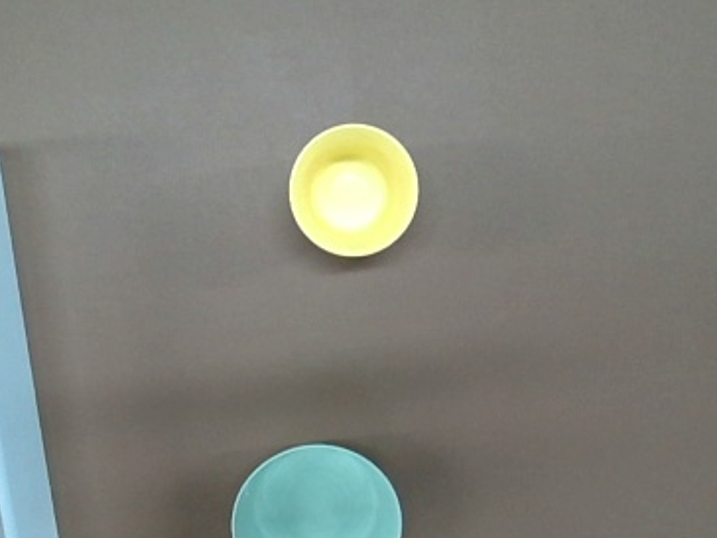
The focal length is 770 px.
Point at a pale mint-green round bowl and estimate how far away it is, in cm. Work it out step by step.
Pixel: (318, 523)
Opposite edges: (233, 524), (400, 524)
Apparent size = 400 − 233 = 167 px
Physical size ≈ 12.3 cm
Distance from the camera = focal length × physical size / apparent size = 770 × 12.3 / 167 = 56.7 cm
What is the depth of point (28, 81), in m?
0.507
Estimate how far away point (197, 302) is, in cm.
54.4
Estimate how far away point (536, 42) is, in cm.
50.7
